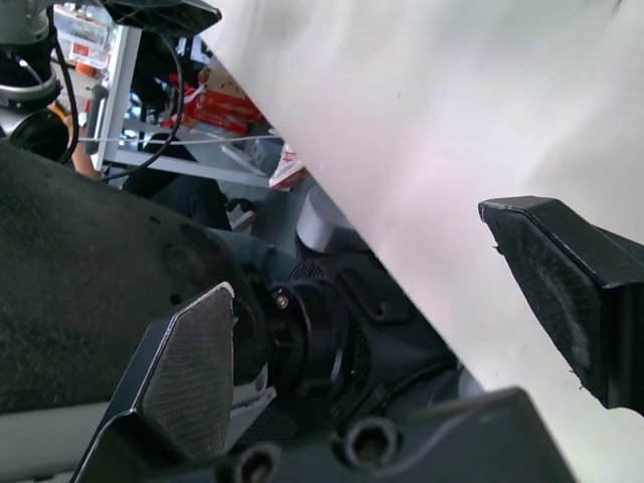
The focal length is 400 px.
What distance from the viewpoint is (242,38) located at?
287 millimetres

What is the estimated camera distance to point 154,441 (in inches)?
2.62

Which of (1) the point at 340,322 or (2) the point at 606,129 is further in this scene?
(1) the point at 340,322

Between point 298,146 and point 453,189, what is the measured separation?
0.102 m

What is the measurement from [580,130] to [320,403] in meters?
0.240

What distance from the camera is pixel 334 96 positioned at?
0.215 meters

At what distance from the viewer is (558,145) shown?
0.447ft

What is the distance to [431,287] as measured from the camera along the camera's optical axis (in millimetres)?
160

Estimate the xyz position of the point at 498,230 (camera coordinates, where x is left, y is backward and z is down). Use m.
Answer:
(-0.042, -0.096, -0.002)

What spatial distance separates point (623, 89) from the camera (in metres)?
0.127

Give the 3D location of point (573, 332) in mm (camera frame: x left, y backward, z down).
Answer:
(-45, -71, 17)

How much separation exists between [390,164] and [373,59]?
0.059 meters

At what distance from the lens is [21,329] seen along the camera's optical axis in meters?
0.166

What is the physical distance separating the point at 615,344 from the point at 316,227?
36.4 cm

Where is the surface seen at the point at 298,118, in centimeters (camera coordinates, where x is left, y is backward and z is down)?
(1.5, -23.3, -7.1)

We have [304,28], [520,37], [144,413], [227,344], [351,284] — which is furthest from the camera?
[351,284]

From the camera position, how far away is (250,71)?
27.6 cm

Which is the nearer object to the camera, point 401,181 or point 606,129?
point 606,129

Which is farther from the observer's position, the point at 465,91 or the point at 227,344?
the point at 465,91

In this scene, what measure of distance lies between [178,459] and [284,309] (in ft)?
0.746

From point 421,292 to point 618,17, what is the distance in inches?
4.57

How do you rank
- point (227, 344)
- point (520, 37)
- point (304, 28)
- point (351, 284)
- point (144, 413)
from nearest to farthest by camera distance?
1. point (144, 413)
2. point (227, 344)
3. point (520, 37)
4. point (304, 28)
5. point (351, 284)

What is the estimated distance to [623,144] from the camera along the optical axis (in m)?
0.124
